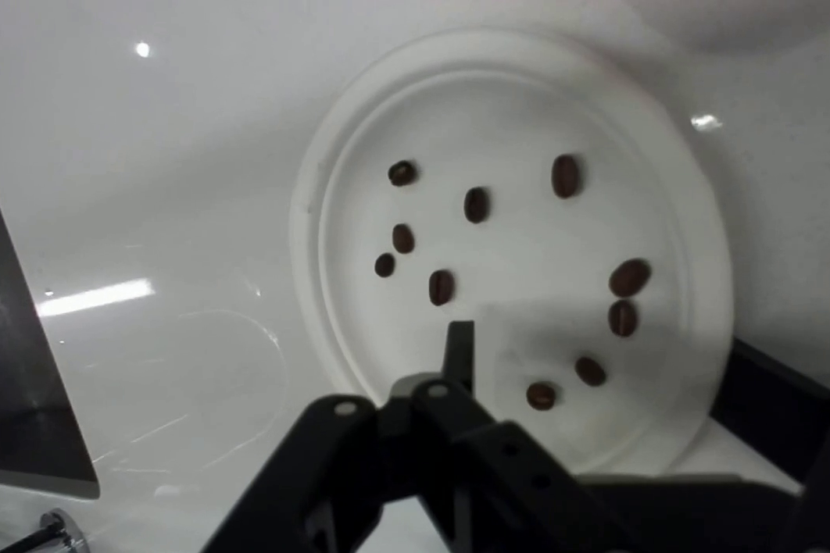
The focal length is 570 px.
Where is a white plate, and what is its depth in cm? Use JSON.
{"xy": [484, 100], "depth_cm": 16.5}
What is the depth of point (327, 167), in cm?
19.1
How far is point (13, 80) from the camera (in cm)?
31.0
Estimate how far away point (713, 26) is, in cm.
13.8
